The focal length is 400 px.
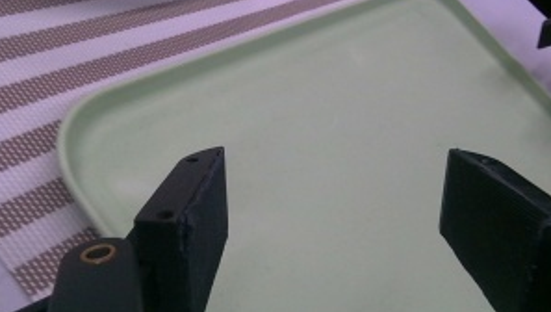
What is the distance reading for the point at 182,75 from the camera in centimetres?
19.8

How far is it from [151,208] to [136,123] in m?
0.11

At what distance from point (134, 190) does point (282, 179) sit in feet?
0.23

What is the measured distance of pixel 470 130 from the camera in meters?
0.29

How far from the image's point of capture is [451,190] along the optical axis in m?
0.10

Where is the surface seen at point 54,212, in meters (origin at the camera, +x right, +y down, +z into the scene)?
(-0.080, 0.021, 0.148)

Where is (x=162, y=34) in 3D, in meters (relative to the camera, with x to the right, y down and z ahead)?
(-0.059, -0.064, 0.218)

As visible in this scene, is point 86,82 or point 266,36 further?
point 266,36

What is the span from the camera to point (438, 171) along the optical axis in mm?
251

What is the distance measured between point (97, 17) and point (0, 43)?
1.80 inches

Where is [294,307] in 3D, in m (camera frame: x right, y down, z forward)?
(0.008, 0.063, 0.163)

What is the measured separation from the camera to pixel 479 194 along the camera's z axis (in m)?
0.09

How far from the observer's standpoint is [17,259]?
13.6cm

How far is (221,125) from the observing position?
7.77 inches

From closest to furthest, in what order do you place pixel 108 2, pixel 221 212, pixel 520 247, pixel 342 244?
pixel 520 247 < pixel 221 212 < pixel 342 244 < pixel 108 2

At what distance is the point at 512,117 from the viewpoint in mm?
333

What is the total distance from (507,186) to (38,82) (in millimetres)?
178

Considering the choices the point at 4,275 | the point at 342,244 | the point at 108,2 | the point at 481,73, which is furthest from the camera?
the point at 481,73

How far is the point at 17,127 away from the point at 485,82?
34.1cm

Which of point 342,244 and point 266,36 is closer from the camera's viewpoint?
point 342,244

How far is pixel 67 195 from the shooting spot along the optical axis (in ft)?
0.50

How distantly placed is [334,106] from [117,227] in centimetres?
14.2

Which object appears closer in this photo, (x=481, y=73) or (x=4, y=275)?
(x=4, y=275)
